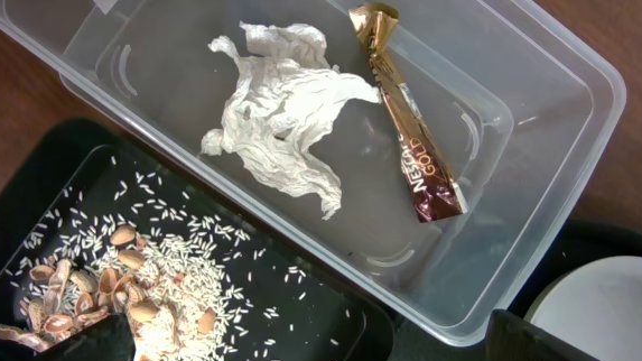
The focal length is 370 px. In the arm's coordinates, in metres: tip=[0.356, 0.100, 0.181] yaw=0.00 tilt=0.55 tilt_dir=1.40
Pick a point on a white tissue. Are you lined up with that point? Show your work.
White tissue: at (290, 96)
Where the gripper would land: (285, 268)
Offset right in the image ≈ 0.001 m
Offset up in the image ≈ 0.117 m
Image right, in the arm's axes = (cos(yaw), sin(yaw)) = (cos(0.00), sin(0.00)) = (1.000, 0.000)
Image up, in the arm's axes = (-sin(yaw), cos(yaw)) = (0.000, 1.000)
Move = offset right · image right + offset up · image up = 0.001 · (1.000, 0.000) + 0.117 · (0.000, 1.000) = (0.001, 0.117) m
New position = tip + move = (0.356, 0.100) + (0.001, 0.117) = (0.357, 0.217) m
Length of the move = √(0.001² + 0.117²) = 0.117 m
Lined up (within 0.02 m)? 0.117 ≥ 0.02, so no
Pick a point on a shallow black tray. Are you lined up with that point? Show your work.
Shallow black tray: at (68, 166)
Where the gripper would land: (285, 268)
Offset right in the image ≈ -0.160 m
Offset up in the image ≈ 0.074 m
Image right, in the arm's axes = (cos(yaw), sin(yaw)) = (cos(0.00), sin(0.00)) = (1.000, 0.000)
Image up, in the arm's axes = (-sin(yaw), cos(yaw)) = (0.000, 1.000)
Move = offset right · image right + offset up · image up = -0.160 · (1.000, 0.000) + 0.074 · (0.000, 1.000) = (-0.160, 0.074) m
New position = tip + move = (0.356, 0.100) + (-0.160, 0.074) = (0.196, 0.174) m
Length of the move = √((-0.160)² + 0.074²) = 0.176 m
Lined up (within 0.02 m)? 0.176 ≥ 0.02, so no
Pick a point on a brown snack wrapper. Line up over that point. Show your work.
Brown snack wrapper: at (439, 203)
Where the gripper would land: (285, 268)
Offset right in the image ≈ 0.113 m
Offset up in the image ≈ 0.049 m
Image right, in the arm's axes = (cos(yaw), sin(yaw)) = (cos(0.00), sin(0.00)) = (1.000, 0.000)
Image up, in the arm's axes = (-sin(yaw), cos(yaw)) = (0.000, 1.000)
Move = offset right · image right + offset up · image up = 0.113 · (1.000, 0.000) + 0.049 · (0.000, 1.000) = (0.113, 0.049) m
New position = tip + move = (0.356, 0.100) + (0.113, 0.049) = (0.469, 0.149) m
Length of the move = √(0.113² + 0.049²) = 0.123 m
Lined up already (within 0.02 m)? 0.123 ≥ 0.02, so no
